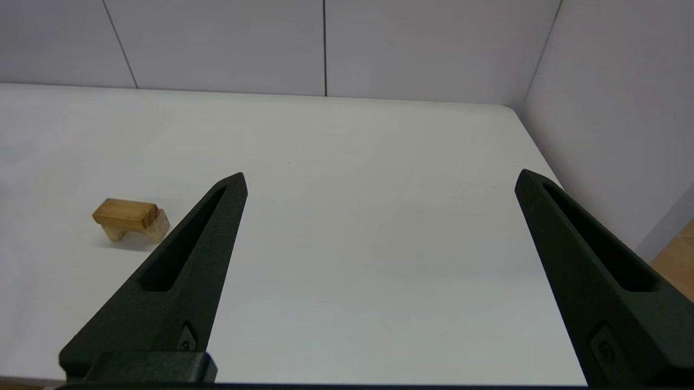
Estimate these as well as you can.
Q1. is point column 130, row 328 more distant from the lens than point column 340, row 290
Reply YES or NO.
A1. NO.

Q2. From the viewpoint of this shot, is the arched block seen at column 130, row 219 under 20 cm away? Reply YES or NO.
A2. NO.

Q3. Please estimate how far the arched block seen at column 130, row 219 lies from point column 431, row 56. Report lengths in cm.
A3. 54.9 cm.

Q4. Depth reading at point column 431, row 56? Report lengths in cm.
A4. 64.1 cm.

Q5. Which is farther out, point column 31, row 336 or point column 447, row 183?
A5. Point column 447, row 183.

Q6. How far away from the viewer does point column 611, row 80 sit? Report lengths in cm.
A6. 44.9 cm.

Q7. I'd like the distance from the camera to point column 651, row 158. Report lengths in cm.
A7. 37.7 cm.

